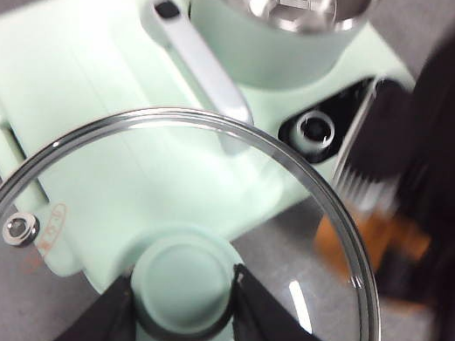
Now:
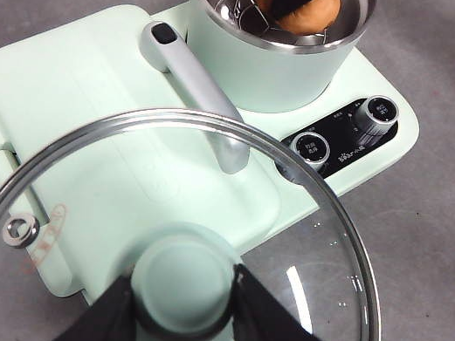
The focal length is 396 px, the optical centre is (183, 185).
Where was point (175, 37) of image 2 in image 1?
[178, 12]
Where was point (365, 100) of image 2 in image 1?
[373, 80]
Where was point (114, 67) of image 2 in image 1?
[114, 41]
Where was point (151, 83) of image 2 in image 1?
[152, 59]
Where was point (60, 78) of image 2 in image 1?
[57, 52]
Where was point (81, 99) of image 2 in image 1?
[80, 76]
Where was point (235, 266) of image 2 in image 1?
on the gripper
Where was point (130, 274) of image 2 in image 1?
on the gripper
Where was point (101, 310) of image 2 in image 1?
on the gripper
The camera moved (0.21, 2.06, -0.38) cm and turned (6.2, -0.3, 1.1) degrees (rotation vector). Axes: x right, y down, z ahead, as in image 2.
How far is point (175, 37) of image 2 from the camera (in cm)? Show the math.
Match in image 1: (178, 12)
Lens distortion: small
Without the rotation = (178, 12) rotated by (-6.2, 0.3, -1.1) degrees = (177, 61)
Shift in y = 61 - 37 = 24 px
Pixels from centre = 61 - 185 = -124 px
Depth = (focal length * move down - pixels from centre * move ahead) / shift = (396 * 2.06 - (-124) * (-0.38)) / 24 = (815.76 - 47.12) / 24 = 768.64 / 24 = 32.0 cm
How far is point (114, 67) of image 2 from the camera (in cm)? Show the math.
Match in image 1: (114, 41)
Lens distortion: small
Without the rotation = (114, 41) rotated by (-6.2, 0.3, -1.1) degrees = (116, 89)
Shift in y = 89 - 67 = 22 px
Pixels from centre = 89 - 185 = -96 px
Depth = (focal length * move down - pixels from centre * move ahead) / shift = (396 * 2.06 - (-96) * (-0.38)) / 22 = (815.76 - 36.48) / 22 = 779.28 / 22 = 35.4 cm
